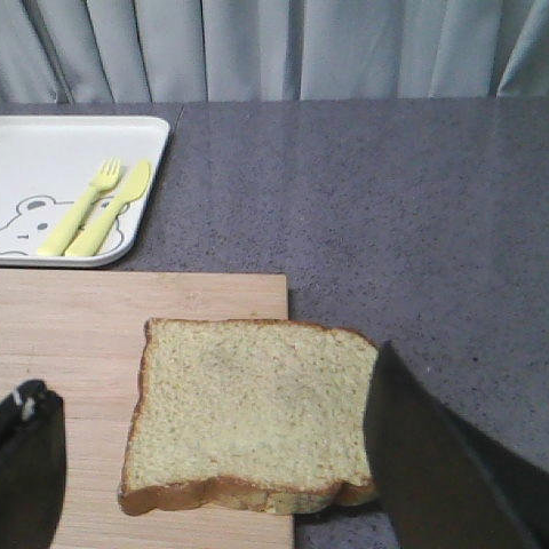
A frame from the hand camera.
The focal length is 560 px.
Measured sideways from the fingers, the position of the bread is 20 mm to the right.
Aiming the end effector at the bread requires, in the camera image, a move down.
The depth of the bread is 288 mm.
